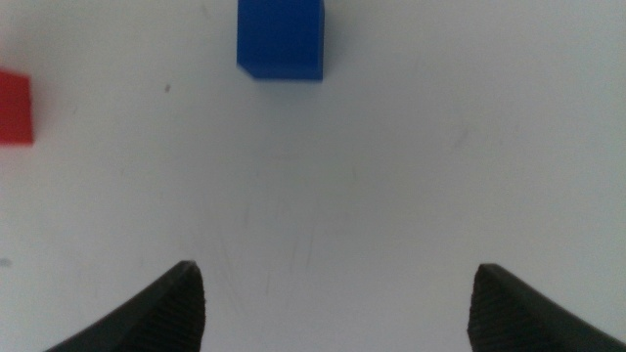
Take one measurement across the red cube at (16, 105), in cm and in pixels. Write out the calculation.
Actual span ≈ 4.9 cm
Opposite edges: (16, 74), (16, 144)
Span in the image = 144 - 74 = 70 px
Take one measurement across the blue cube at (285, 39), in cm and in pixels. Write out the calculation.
Actual span ≈ 4.9 cm
Opposite edges: (238, 38), (323, 40)
Span in the image = √((323 - 238)² + (40 - 38)²) = 85 px
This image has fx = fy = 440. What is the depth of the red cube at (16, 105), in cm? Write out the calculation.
Distance from the camera = focal length · actual span / span in the image = 440 · 4.9 / 70 = 30.8 cm
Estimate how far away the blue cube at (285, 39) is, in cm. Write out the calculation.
Distance from the camera = focal length · actual span / span in the image = 440 · 4.9 / 85 = 25.4 cm
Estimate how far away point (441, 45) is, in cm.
30.6
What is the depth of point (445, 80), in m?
0.307
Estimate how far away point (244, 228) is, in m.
0.320
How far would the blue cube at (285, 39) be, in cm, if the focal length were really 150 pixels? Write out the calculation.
Distance from the camera = focal length · actual span / span in the image = 150 · 4.9 / 85 = 8.6 cm
